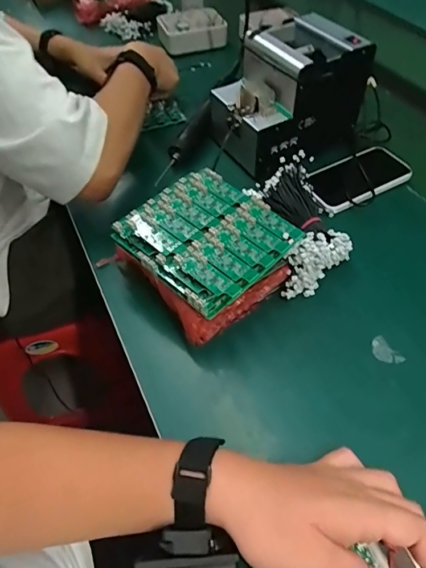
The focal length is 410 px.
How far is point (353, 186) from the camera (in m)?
0.56
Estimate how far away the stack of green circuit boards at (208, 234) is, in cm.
43.0
